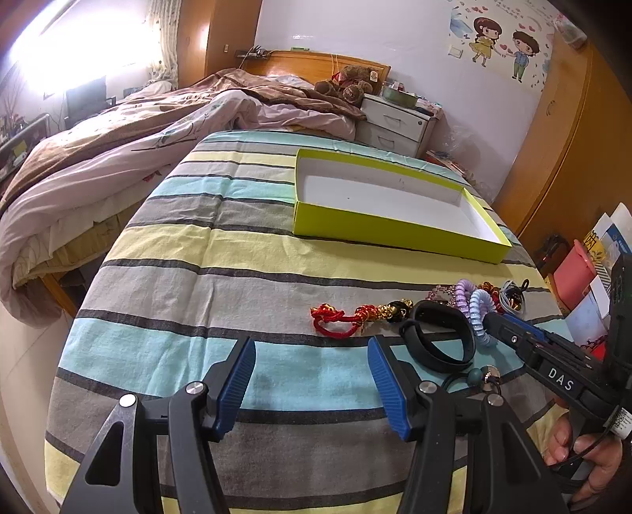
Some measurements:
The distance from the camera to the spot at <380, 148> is 122.6 centimeters.
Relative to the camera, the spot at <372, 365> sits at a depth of 11.0 centimeters.
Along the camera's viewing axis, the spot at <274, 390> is 12.4 centimeters out.
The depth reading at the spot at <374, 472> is 9.8 centimeters.
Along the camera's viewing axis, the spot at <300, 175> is 29.8 centimeters out.
